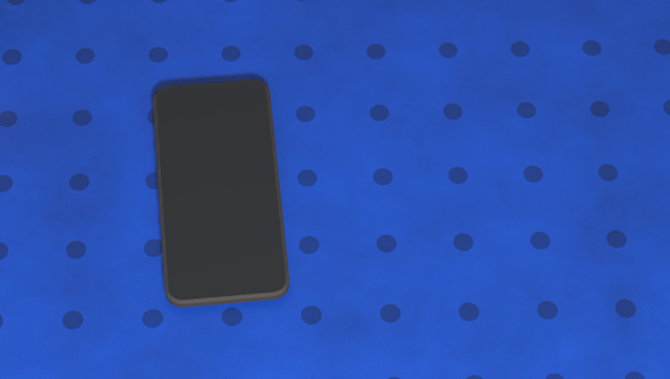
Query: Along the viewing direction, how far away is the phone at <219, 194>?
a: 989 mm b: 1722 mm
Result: a
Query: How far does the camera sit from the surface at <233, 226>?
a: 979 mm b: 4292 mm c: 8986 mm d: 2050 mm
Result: a
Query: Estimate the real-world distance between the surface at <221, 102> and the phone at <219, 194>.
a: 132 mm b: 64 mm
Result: b
